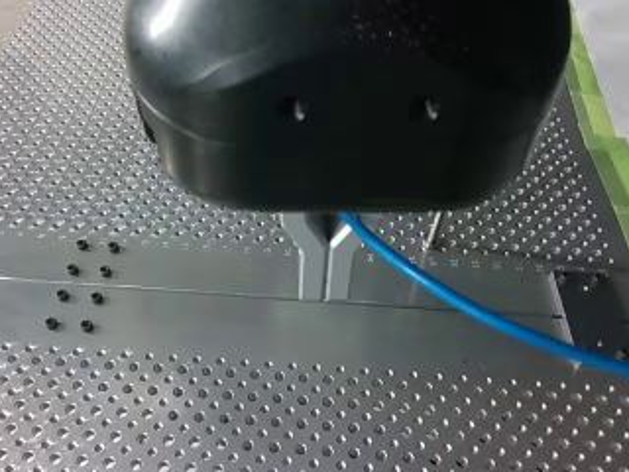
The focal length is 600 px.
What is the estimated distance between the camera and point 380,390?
483 millimetres

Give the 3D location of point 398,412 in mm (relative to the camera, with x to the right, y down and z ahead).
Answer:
(66, 139, 471)

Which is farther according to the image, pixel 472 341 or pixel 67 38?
pixel 67 38

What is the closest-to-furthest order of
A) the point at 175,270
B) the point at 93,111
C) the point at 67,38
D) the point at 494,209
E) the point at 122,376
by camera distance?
1. the point at 122,376
2. the point at 175,270
3. the point at 494,209
4. the point at 93,111
5. the point at 67,38

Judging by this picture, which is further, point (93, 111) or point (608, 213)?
point (93, 111)

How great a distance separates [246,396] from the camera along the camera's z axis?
1.545 feet

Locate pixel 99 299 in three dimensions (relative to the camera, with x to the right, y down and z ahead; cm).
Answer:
(-19.1, 5.7, 51.9)

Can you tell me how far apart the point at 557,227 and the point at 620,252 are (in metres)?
0.061

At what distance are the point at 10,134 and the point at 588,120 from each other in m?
0.678

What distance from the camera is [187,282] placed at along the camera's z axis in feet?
1.780

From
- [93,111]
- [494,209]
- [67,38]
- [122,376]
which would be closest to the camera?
[122,376]

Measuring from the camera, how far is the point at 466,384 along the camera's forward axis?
493 millimetres

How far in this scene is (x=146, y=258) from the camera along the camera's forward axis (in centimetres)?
55.9

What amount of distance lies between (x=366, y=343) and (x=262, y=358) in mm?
91

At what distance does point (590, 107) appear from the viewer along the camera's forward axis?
0.764m

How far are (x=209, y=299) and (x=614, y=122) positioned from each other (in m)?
0.539

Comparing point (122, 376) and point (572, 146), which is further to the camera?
point (572, 146)

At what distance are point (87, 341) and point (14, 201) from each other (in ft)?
0.651

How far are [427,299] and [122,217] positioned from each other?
1.011 feet

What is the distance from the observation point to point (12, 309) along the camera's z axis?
50.9cm

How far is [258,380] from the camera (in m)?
0.480

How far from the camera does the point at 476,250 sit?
592 mm

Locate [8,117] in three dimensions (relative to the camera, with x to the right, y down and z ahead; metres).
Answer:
(-0.357, -0.139, 0.687)
